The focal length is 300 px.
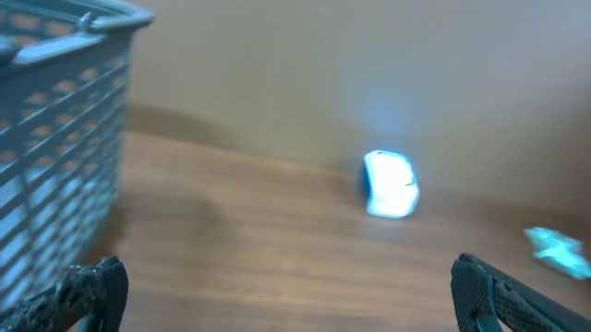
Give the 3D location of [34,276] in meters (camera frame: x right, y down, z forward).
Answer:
(-0.213, 0.089, 0.241)

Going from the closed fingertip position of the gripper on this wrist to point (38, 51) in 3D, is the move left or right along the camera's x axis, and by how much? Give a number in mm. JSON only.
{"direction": "left", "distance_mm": 143}

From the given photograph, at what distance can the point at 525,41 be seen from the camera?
604mm

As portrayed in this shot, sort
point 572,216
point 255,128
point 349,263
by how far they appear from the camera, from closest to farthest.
point 349,263 < point 255,128 < point 572,216

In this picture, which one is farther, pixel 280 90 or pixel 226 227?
pixel 280 90

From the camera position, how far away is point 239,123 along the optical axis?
0.66 meters

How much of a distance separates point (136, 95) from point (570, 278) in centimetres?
94.7

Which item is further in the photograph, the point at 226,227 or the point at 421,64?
the point at 421,64

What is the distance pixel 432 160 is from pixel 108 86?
2.272ft

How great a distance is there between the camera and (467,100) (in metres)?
0.66

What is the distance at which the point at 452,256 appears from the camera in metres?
0.55

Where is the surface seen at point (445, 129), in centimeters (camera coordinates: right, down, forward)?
(35.0, -8.8, 70.0)

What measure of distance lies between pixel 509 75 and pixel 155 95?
75.4 centimetres

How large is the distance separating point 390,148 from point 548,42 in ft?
1.24

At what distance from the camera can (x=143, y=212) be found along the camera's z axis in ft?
1.50

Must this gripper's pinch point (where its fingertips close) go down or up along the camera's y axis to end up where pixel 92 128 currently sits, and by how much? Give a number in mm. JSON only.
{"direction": "up", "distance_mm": 70}

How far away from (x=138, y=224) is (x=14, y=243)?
238 mm

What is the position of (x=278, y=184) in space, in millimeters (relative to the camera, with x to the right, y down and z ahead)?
(-37, 37, 617)

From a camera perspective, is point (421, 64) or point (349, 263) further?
point (421, 64)

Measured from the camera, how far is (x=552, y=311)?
6.1cm

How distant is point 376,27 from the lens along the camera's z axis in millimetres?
576

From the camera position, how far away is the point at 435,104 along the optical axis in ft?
2.19

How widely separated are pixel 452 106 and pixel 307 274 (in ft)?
1.66

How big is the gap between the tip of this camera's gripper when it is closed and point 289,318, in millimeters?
309

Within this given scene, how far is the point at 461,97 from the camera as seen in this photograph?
0.66 m

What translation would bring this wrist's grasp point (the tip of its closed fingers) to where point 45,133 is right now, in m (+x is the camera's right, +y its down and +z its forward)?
(-0.174, -0.057, 0.112)

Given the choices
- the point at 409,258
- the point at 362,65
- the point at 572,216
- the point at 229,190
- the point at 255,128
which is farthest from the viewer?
the point at 572,216
